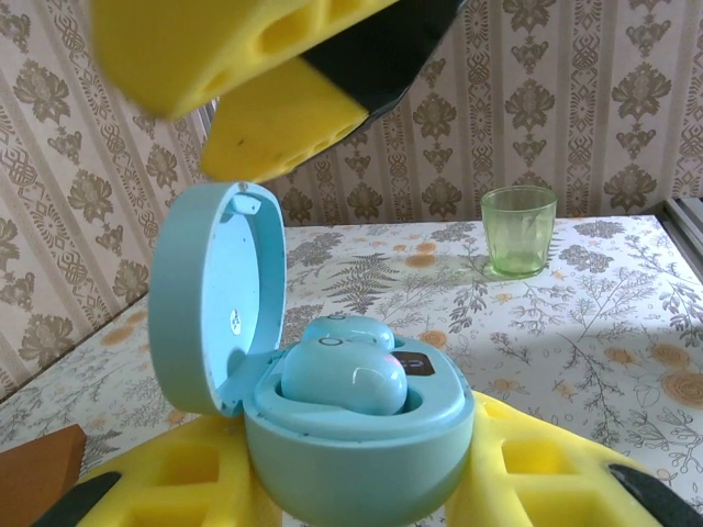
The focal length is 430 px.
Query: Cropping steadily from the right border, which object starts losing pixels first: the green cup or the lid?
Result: the green cup
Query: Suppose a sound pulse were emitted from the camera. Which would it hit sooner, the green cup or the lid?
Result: the lid
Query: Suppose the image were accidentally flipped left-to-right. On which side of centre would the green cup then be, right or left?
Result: left
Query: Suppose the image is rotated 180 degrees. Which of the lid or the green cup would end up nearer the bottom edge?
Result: the green cup
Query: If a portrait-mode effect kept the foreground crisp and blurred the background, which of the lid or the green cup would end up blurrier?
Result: the green cup
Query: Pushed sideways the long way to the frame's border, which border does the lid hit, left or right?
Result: right
